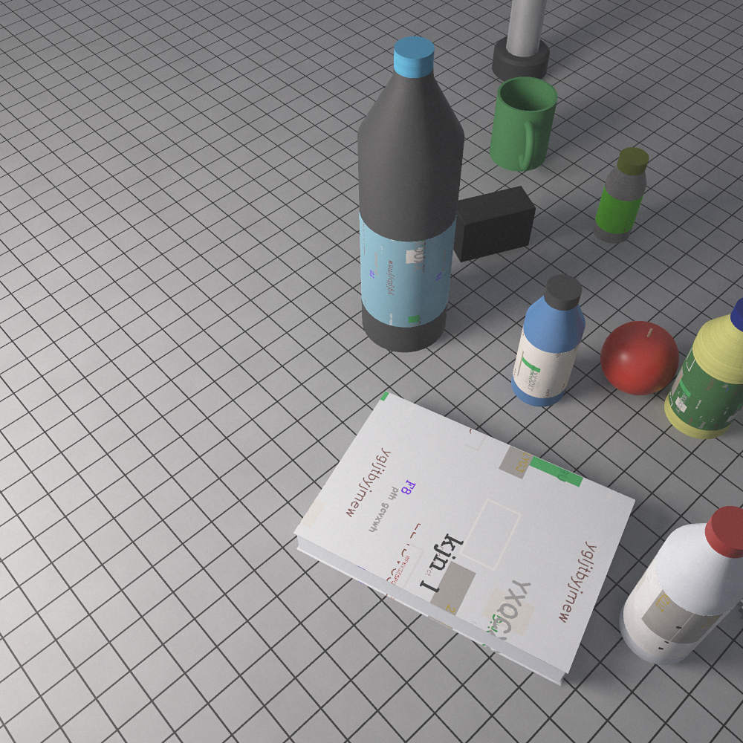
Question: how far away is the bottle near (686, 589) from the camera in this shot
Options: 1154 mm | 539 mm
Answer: 539 mm

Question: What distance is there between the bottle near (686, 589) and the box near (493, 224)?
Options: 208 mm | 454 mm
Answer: 454 mm

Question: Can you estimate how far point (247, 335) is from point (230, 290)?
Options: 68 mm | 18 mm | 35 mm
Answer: 68 mm

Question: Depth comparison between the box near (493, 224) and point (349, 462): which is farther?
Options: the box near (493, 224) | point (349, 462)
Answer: the box near (493, 224)

